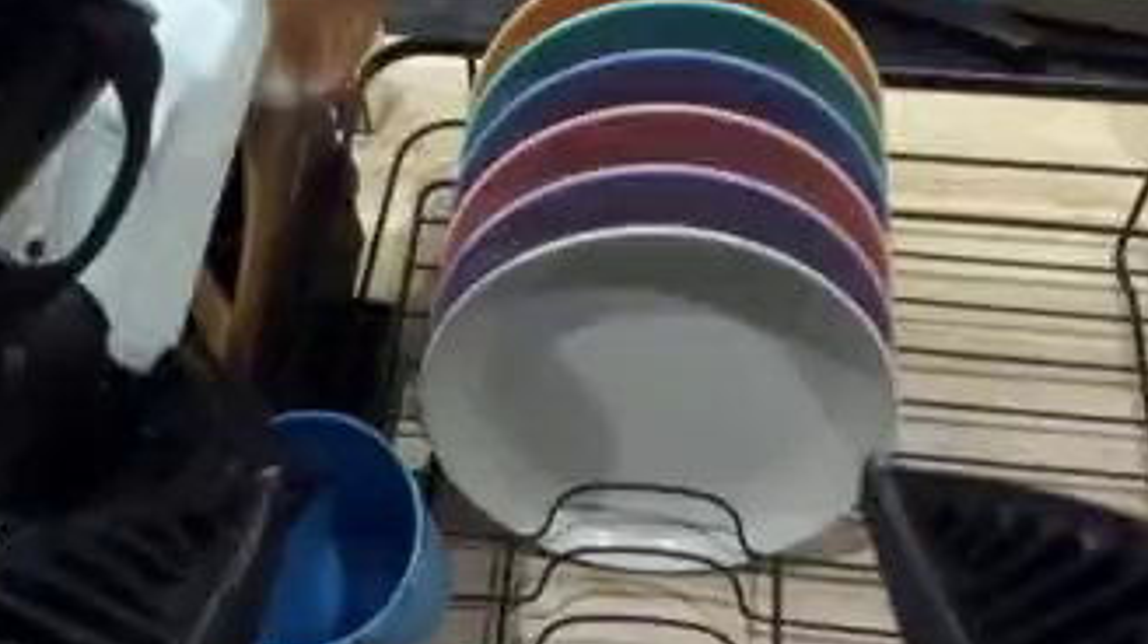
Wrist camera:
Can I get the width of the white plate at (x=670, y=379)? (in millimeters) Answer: roughly 172 millimeters
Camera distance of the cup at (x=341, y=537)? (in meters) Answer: roughly 0.456 meters
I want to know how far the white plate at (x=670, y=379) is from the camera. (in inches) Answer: roughly 18.9 inches
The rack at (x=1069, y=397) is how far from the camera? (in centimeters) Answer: roughly 58.2 centimeters
